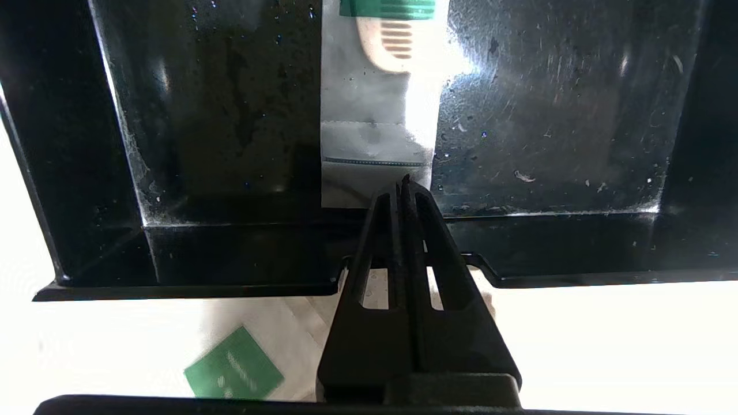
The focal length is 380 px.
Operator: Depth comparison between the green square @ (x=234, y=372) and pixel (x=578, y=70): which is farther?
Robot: the green square @ (x=234, y=372)
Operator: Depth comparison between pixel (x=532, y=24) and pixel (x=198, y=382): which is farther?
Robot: pixel (x=198, y=382)
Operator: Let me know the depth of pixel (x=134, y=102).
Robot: 13.0 centimetres
